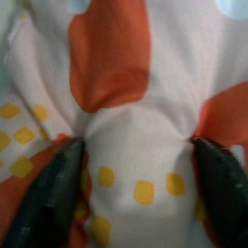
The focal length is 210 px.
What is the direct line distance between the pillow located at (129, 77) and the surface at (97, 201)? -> 5.2 centimeters
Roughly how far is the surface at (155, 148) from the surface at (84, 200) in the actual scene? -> 3.7 centimeters
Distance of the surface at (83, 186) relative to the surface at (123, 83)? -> 4.7 centimeters
